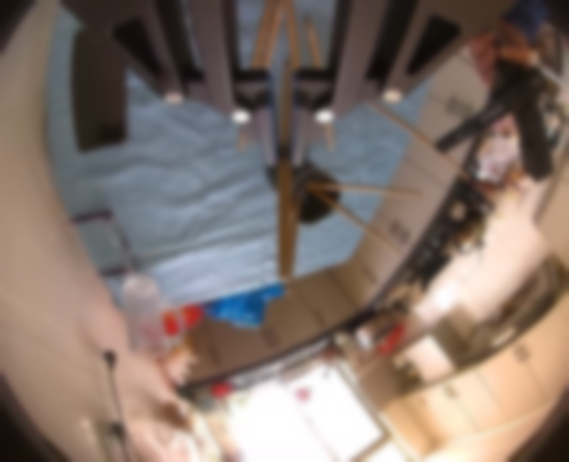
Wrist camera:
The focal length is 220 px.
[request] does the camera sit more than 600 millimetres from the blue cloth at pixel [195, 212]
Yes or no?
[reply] no
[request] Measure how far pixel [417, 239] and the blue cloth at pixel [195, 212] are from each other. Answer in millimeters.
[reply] 1142
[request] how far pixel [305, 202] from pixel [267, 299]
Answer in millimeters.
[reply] 714
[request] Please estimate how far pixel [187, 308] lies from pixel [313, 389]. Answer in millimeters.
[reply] 1504
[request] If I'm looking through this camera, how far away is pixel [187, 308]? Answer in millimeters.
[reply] 762
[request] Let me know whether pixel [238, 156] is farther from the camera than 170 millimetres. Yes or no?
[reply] yes
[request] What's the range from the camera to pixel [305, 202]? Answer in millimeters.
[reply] 335
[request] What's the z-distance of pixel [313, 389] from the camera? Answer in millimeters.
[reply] 1482
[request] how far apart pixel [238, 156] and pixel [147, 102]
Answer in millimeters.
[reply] 155
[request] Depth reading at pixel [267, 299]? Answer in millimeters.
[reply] 923
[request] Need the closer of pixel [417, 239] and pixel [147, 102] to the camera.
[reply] pixel [147, 102]
